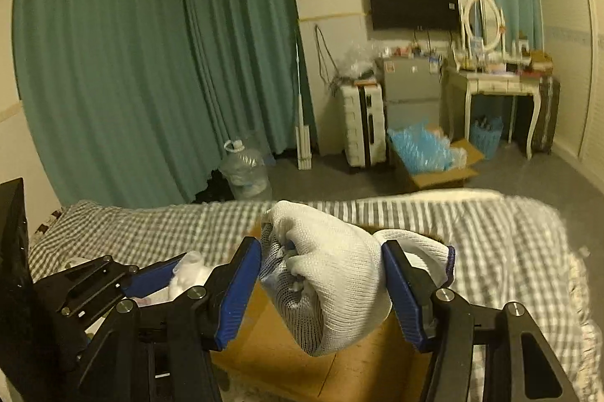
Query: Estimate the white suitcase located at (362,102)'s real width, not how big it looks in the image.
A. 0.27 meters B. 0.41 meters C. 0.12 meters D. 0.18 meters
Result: A. 0.27 meters
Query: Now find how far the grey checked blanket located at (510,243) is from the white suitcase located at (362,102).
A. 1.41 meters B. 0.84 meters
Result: A. 1.41 meters
